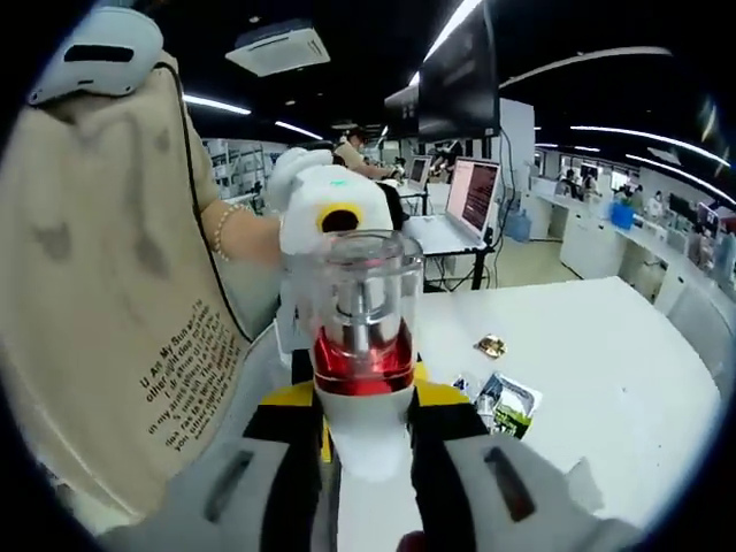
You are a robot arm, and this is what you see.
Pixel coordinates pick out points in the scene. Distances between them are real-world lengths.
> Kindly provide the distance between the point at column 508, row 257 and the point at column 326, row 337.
~10.2 ft
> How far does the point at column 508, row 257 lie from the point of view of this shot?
~8.6 ft
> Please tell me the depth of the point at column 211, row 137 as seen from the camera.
~12.0 ft
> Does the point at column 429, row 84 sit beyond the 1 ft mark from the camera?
Yes
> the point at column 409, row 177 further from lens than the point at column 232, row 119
No
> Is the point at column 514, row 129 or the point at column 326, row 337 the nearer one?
The point at column 326, row 337
